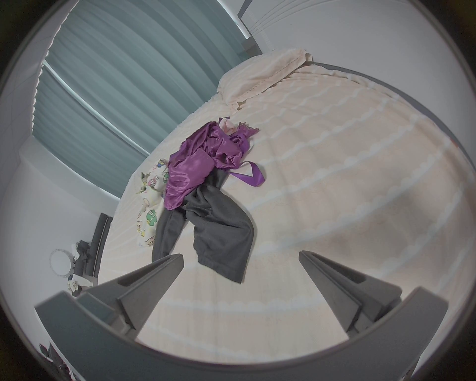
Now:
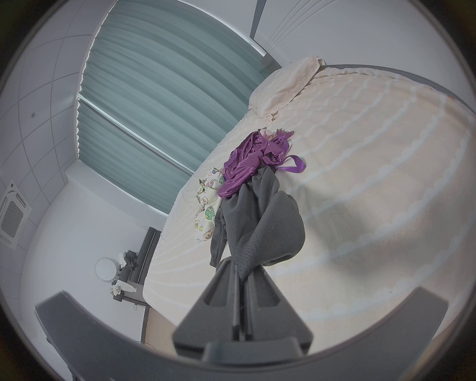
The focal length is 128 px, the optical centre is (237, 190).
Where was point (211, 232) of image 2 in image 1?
[153, 240]
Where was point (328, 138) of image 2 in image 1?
[299, 147]
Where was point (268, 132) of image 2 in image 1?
[228, 124]
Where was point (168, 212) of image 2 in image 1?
[120, 198]
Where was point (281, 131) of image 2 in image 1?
[243, 125]
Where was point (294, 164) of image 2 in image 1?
[250, 173]
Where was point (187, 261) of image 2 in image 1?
[132, 265]
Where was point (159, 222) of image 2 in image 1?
[111, 207]
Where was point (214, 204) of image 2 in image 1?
[156, 207]
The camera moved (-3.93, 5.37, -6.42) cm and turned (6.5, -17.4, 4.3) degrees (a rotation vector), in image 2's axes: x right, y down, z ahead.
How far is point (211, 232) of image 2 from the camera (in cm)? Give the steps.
Match in image 1: (153, 240)
Lens distortion: too large to triangulate
Estimated depth ≈ 43.4 cm
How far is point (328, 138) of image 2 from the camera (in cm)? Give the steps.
Match in image 1: (299, 147)
Lens distortion: too large to triangulate
Estimated depth ≈ 25.3 cm
